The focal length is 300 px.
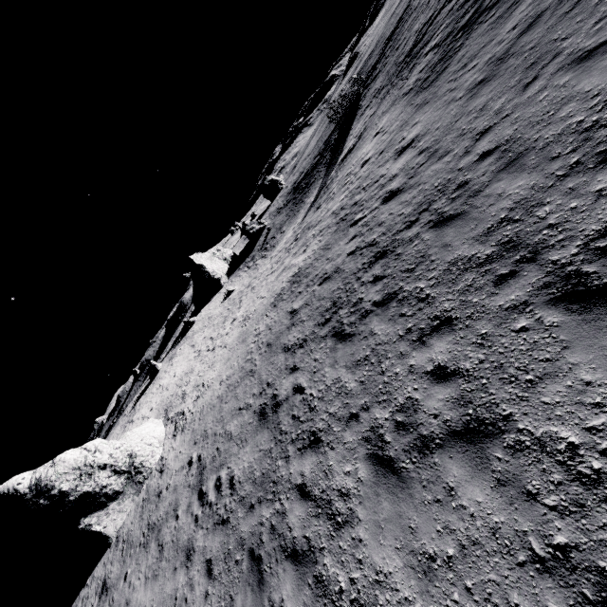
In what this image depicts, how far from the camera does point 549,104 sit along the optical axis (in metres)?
6.54

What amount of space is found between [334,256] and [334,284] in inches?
87.0

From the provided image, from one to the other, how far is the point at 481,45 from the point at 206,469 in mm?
19087

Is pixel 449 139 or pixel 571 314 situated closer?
pixel 571 314

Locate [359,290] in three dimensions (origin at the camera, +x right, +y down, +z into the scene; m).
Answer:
(1.78, -0.40, 9.58)

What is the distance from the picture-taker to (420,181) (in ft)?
32.7

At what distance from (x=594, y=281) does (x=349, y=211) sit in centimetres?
1211

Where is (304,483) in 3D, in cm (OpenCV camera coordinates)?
(3, 410, 693)

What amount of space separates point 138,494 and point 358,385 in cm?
1603

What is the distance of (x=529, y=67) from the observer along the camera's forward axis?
7.86 meters

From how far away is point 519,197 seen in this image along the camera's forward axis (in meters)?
6.00

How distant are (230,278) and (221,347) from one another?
3181cm

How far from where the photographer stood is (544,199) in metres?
5.48

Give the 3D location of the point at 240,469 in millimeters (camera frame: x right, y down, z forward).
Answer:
(-2031, 5330, 9773)

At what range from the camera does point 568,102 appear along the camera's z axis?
20.0 feet

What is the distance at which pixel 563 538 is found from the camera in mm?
3162

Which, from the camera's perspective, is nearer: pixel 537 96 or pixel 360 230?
pixel 537 96

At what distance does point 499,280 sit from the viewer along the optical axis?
542 centimetres

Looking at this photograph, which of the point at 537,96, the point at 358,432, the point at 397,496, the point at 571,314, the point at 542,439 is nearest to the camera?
the point at 542,439

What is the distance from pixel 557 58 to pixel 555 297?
6611 millimetres

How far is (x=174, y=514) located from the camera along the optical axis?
38.6 ft

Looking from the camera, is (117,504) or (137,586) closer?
(137,586)

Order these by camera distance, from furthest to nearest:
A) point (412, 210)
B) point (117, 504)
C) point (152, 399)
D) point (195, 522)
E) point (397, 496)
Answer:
point (152, 399) → point (117, 504) → point (195, 522) → point (412, 210) → point (397, 496)
